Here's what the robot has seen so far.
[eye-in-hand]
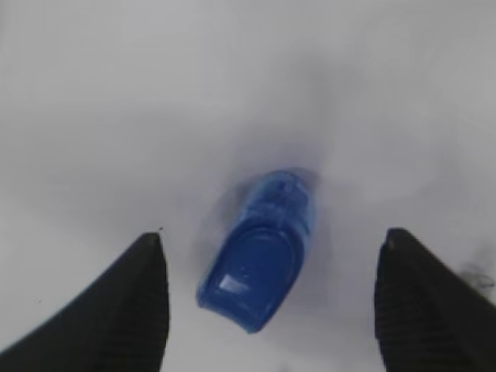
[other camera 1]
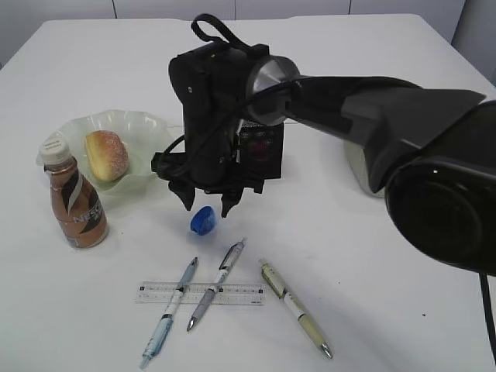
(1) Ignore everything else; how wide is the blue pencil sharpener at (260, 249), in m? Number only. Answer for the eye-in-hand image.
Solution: 0.019
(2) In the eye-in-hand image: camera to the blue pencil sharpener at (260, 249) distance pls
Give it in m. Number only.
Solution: 0.125
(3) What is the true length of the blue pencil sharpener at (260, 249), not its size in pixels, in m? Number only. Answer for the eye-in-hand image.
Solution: 0.044
